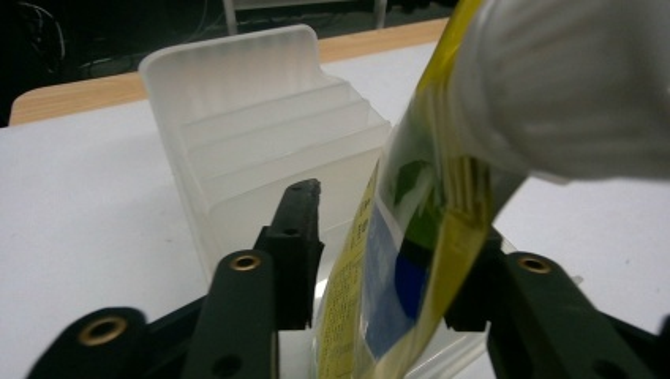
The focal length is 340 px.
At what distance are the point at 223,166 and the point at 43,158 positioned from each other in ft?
0.575

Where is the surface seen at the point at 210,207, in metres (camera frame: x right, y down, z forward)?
(-0.075, 0.011, 0.207)

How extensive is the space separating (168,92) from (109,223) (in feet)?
0.331

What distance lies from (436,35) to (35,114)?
1.652 feet

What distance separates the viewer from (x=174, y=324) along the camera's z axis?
65 mm

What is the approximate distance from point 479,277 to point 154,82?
0.212 metres

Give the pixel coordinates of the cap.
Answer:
(569, 87)

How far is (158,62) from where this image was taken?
0.700ft

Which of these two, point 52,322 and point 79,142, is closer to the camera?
point 52,322

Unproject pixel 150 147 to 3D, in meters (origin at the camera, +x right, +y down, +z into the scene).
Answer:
(-0.158, -0.036, 0.292)

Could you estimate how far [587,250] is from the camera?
24.4cm

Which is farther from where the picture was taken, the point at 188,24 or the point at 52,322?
the point at 188,24

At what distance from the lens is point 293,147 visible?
24.2 centimetres

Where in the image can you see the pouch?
[411,261]

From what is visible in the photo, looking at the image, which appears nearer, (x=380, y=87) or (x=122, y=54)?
(x=380, y=87)

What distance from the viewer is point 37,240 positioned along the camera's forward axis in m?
0.226

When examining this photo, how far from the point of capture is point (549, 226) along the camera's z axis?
0.841 feet

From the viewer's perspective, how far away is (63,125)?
304mm

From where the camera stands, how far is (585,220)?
0.860ft
